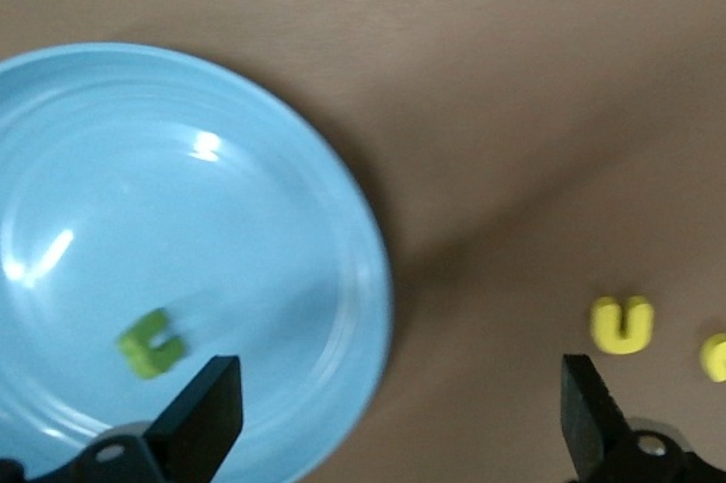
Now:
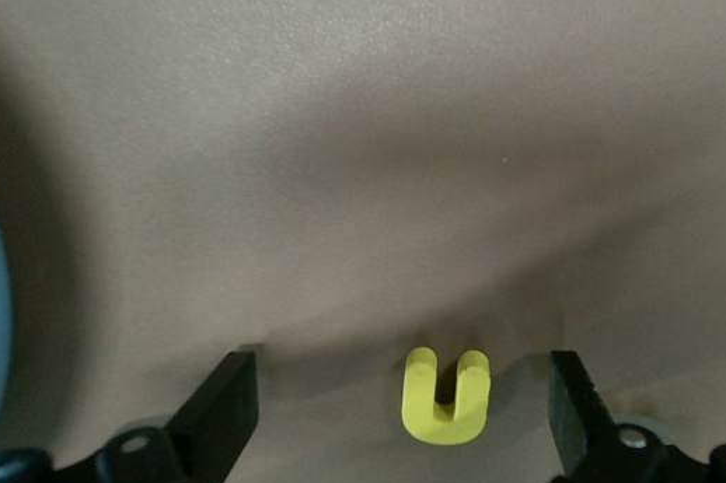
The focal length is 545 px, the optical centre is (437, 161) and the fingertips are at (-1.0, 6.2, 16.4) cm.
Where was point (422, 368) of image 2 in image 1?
[610, 308]
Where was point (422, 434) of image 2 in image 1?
[610, 348]
